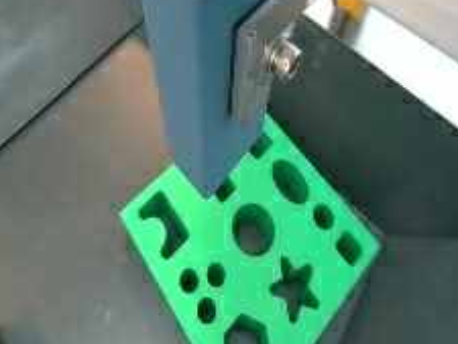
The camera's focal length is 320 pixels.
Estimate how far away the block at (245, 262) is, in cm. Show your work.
Real size ≈ 22.8 cm
Opposite edges: (178, 319), (331, 190)
Apparent size = √((331 - 178)² + (319 - 190)²) = 200 px
Depth = focal length × real size / apparent size = 320 × 22.8 / 200 = 36.5 cm
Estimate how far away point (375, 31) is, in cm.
42.9
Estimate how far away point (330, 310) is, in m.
0.354
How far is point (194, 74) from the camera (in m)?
0.126
